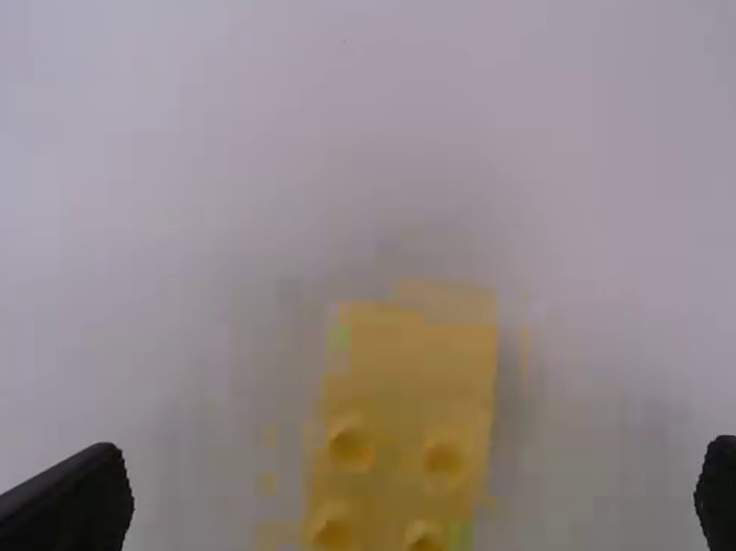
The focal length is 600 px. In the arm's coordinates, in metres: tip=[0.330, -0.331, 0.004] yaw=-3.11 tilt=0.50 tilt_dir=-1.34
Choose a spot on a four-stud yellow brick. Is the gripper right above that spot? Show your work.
Four-stud yellow brick: pixel (407, 452)
Going straight down, the gripper lands at: (423, 449)
Offset right in the picture ≈ -0.003 m
Offset up in the picture ≈ 0.000 m
Picture right, in the arm's axes = (cos(yaw), sin(yaw)) = (cos(-3.11), sin(-3.11)) = (-1.000, -0.032)
Picture up, in the arm's axes = (-sin(yaw), cos(yaw)) = (0.032, -1.000)
Move = offset right * picture right + offset up * picture up = -0.003 * (-1.000, -0.032) + 0.000 * (0.032, -1.000) = (0.003, 0.000) m
Goal = tip + move = (0.330, -0.331) + (0.003, 0.000) = (0.333, -0.331) m
Length of the move = sqrt(0.003^2 + 0.000^2) = 0.003 m
Lined up (within 0.02 m)? 0.003 < 0.02, so yes
